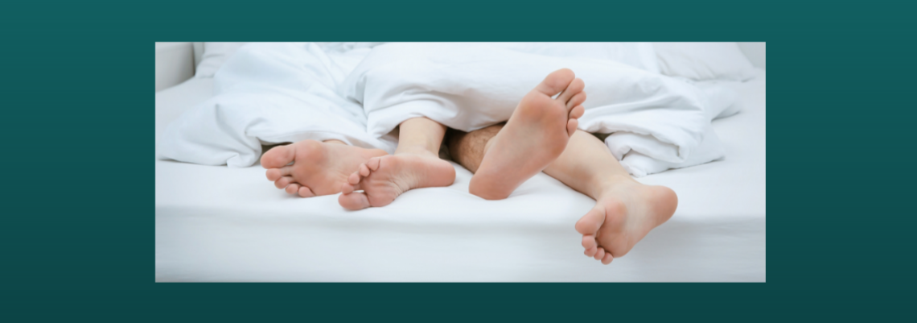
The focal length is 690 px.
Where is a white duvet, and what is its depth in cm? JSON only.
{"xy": [445, 98], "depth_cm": 135.2}
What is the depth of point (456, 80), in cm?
132.5
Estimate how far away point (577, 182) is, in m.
1.136
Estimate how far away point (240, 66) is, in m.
1.660
